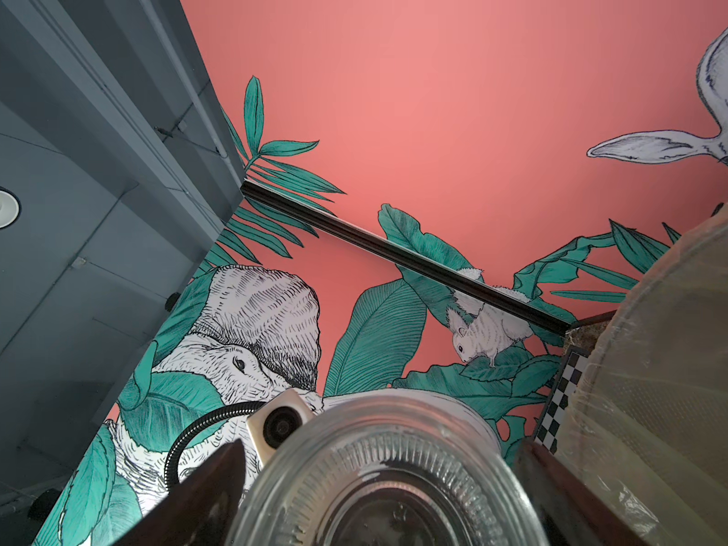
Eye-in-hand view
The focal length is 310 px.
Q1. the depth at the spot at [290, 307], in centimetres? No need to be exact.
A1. 78 centimetres.

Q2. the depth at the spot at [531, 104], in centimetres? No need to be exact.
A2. 38 centimetres.

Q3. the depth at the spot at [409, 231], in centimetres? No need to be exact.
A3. 75 centimetres.

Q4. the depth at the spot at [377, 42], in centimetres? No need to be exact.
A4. 41 centimetres.

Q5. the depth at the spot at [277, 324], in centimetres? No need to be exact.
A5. 77 centimetres.

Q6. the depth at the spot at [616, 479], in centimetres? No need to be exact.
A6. 21 centimetres.

